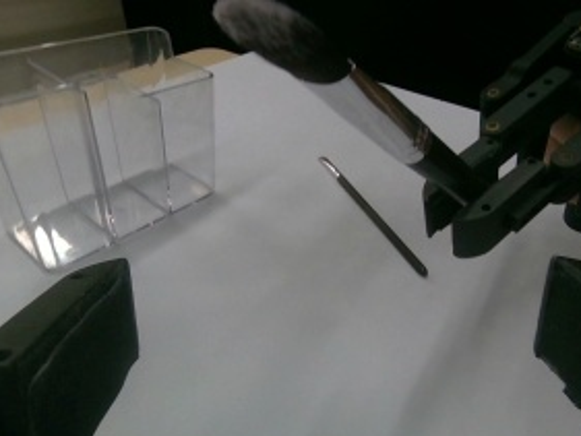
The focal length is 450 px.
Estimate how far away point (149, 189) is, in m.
0.275
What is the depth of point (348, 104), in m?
0.102
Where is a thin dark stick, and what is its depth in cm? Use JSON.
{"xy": [391, 234], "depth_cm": 30.0}
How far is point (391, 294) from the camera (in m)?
0.261
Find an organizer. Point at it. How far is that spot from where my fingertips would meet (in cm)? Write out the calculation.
Where the fingertips would meet: at (328, 278), depth ≈ 11.4 cm
Organizer: at (83, 110), depth ≈ 21.8 cm
Forward = object depth − fingertip depth = 21.8 − 11.4 = 10.4 cm
Right of the fingertips ≈ -11.0 cm
Down from the fingertips ≈ -7.5 cm
Straight-line distance = √(forward² + right² + down²) = √(10.4² + (-11.0)² + (-7.5)²) = 16.9 cm
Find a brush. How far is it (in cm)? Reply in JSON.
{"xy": [261, 23], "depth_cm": 7.8}
